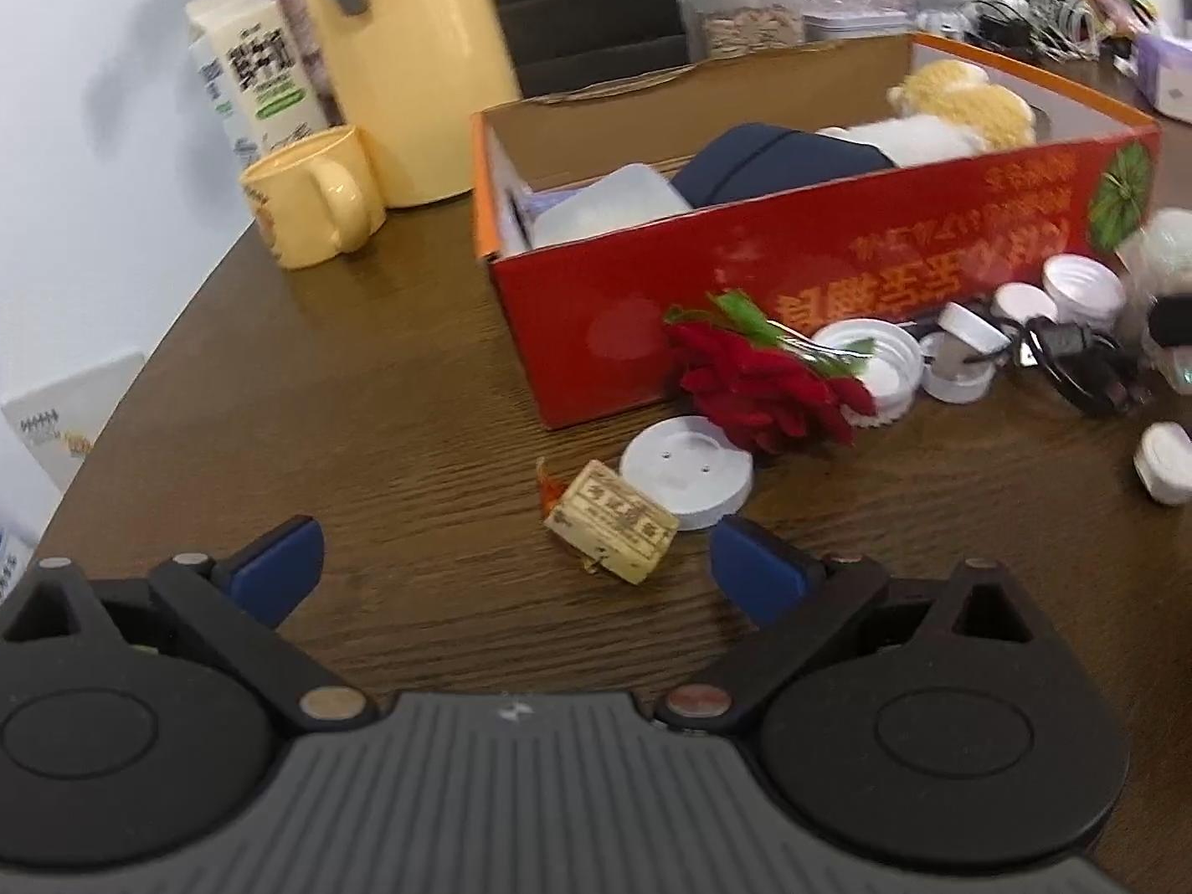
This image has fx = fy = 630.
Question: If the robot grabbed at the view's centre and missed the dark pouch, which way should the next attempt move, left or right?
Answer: Right.

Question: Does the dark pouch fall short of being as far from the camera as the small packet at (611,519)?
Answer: No.

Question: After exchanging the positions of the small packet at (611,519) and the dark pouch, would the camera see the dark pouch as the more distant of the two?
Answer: No.

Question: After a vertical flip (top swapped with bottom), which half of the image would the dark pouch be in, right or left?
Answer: Right.

